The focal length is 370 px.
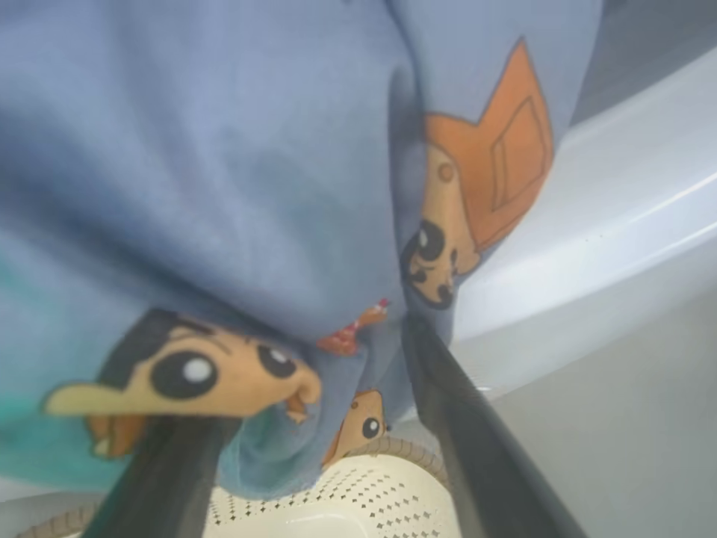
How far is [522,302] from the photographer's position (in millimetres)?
147

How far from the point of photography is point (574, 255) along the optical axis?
13.9cm

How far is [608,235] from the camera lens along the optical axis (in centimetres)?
13.5

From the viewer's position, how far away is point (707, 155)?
0.115m

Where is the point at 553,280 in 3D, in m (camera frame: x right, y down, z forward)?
(0.073, 0.004, 0.142)

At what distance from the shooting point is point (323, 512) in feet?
0.943

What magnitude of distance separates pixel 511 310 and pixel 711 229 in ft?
0.243

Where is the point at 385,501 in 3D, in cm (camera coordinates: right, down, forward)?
(1.9, 16.0, 25.7)

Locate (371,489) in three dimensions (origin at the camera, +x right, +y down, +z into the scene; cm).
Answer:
(0.9, 15.2, 25.7)

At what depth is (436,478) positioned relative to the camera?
0.738ft

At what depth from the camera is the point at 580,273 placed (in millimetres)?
140

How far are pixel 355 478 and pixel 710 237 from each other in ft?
0.773

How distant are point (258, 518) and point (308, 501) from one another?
3.9 centimetres

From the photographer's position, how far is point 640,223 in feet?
0.431

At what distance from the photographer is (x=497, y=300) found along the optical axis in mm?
146
